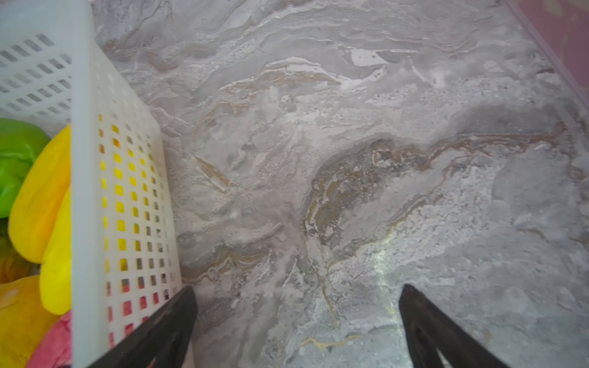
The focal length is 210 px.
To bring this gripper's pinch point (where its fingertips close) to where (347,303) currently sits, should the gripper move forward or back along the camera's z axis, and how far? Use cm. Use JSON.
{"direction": "forward", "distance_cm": 6.6}

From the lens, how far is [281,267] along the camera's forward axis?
17.4 cm

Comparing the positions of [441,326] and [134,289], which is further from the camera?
[134,289]

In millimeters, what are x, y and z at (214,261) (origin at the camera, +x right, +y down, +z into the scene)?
(-73, 69, 184)

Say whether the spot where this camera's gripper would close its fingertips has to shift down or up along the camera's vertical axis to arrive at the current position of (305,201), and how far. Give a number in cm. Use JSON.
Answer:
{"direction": "up", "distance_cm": 3.2}

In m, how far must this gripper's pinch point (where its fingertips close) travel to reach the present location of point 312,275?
0.080

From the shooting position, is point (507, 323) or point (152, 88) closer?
point (507, 323)

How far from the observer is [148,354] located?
2.63 inches

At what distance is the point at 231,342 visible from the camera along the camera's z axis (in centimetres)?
16.7

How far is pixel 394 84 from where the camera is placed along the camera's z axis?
19.8 cm

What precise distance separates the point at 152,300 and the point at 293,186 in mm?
130

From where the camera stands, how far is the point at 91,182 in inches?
4.16

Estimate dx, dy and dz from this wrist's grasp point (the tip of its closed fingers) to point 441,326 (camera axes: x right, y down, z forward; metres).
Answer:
(0.049, -0.005, -0.026)

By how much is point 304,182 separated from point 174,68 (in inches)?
8.05

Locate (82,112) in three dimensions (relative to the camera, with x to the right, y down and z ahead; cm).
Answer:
(-11.9, -3.5, 11.5)

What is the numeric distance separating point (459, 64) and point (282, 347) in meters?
0.278

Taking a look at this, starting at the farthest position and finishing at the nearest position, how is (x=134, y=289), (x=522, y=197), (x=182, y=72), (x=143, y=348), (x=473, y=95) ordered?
(x=182, y=72)
(x=473, y=95)
(x=522, y=197)
(x=134, y=289)
(x=143, y=348)

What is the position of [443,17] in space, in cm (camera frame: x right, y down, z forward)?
(14.8, -15.3, 20.7)

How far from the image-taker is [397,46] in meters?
0.207

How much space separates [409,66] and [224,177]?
0.206m

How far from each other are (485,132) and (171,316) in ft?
0.799

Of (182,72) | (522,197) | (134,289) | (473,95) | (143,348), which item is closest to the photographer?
(143,348)

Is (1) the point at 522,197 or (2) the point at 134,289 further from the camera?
(1) the point at 522,197

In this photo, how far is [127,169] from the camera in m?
0.148

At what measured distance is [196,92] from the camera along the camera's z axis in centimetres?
23.1

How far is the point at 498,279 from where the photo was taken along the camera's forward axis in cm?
14.9

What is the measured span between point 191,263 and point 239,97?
160mm
